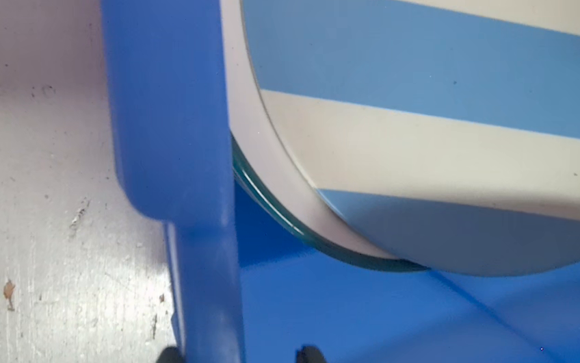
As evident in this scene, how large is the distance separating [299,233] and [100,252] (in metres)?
0.077

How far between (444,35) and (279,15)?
0.193 feet

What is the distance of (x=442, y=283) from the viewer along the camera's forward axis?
0.183m

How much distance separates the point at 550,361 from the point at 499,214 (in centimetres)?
4.7

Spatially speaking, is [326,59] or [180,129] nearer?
[180,129]

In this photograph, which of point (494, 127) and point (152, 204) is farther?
point (494, 127)

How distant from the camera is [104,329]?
0.596 feet

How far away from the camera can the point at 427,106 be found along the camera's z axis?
6.33 inches

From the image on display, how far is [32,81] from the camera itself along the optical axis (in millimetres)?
147

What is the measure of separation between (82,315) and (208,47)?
140 millimetres

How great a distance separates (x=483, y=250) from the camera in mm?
180

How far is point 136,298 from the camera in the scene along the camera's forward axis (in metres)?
0.184

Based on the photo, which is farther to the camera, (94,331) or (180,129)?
(94,331)

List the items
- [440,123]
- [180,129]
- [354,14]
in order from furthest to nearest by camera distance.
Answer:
1. [440,123]
2. [354,14]
3. [180,129]

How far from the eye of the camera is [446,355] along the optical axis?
0.501 feet

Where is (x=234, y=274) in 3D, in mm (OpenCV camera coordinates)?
(-11, 15, 87)

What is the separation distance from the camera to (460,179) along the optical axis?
17.2cm

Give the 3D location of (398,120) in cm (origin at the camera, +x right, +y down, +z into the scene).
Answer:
(3.5, -2.0, 15.8)

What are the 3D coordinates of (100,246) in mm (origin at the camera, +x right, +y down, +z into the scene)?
(-73, 22, 172)

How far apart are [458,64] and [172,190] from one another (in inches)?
4.73

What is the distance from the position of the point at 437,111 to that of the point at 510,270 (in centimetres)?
6.4

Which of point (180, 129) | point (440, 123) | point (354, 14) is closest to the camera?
point (180, 129)

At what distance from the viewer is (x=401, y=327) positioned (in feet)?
0.532
